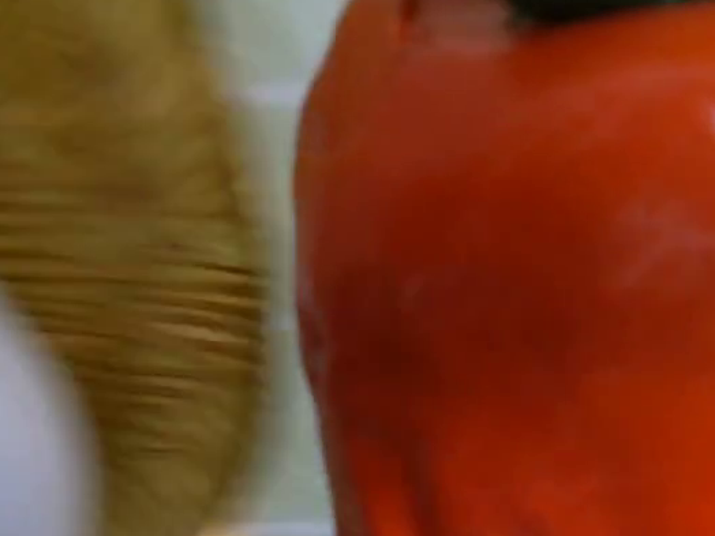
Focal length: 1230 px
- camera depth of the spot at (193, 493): 22.1 centimetres.
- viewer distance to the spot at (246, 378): 21.3 centimetres.
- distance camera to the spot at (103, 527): 22.4 centimetres.
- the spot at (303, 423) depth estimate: 21.8 centimetres.
